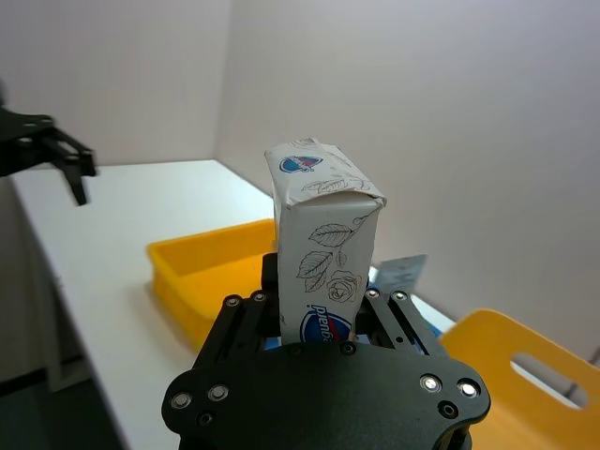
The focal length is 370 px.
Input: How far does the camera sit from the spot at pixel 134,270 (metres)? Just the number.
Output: 0.589
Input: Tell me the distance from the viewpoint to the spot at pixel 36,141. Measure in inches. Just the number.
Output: 9.5
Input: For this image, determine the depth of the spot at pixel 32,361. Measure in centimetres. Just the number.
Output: 102.6
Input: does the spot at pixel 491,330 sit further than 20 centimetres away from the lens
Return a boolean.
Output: true
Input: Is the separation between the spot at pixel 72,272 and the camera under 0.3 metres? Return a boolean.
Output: false
